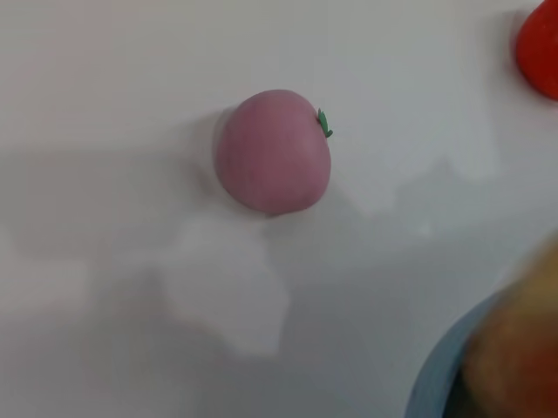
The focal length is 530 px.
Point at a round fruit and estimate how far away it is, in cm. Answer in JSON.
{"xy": [275, 151], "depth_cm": 24.6}
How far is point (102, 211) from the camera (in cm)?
25.9
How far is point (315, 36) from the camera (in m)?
0.340
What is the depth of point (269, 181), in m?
0.250
